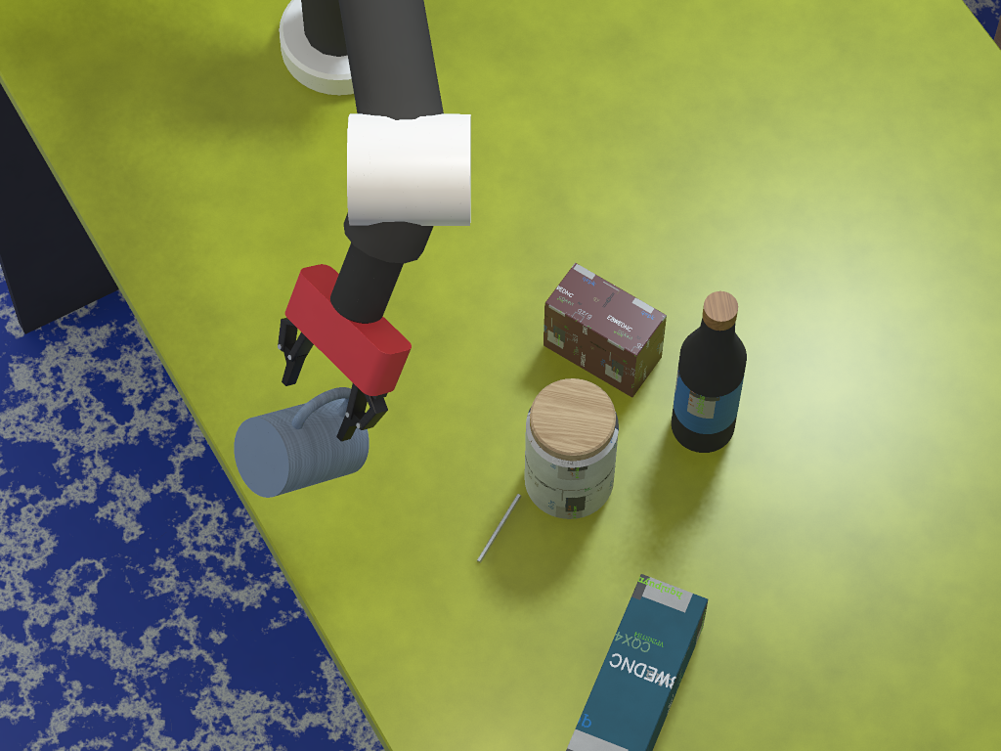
Query: Could you tell me whether the box @ (603, 330) would fit into a gap 0.3 feet wide? Reply YES or NO.
Result: NO.
Query: Estimate how far from the lens the mug is. Roughly is fine.
Result: 8 feet.
